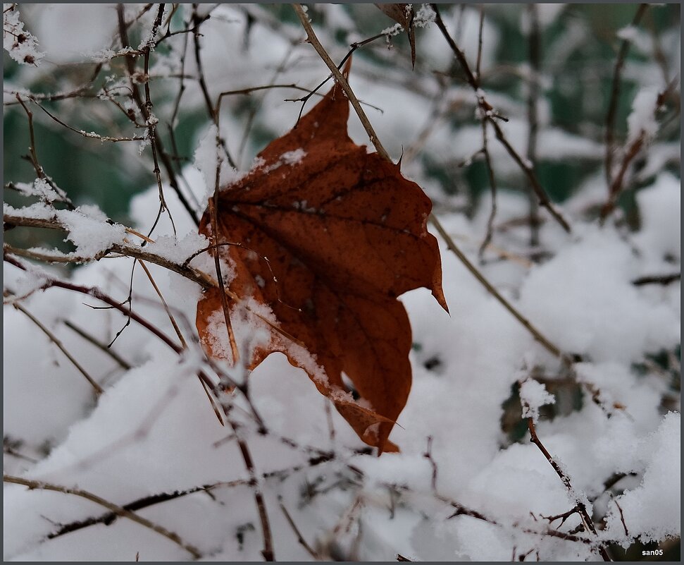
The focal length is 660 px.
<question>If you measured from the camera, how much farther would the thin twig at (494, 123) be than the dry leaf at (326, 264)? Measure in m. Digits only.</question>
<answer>0.036</answer>
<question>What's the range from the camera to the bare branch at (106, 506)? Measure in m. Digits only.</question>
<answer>0.219</answer>
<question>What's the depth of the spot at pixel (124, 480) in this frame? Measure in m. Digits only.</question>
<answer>0.237</answer>
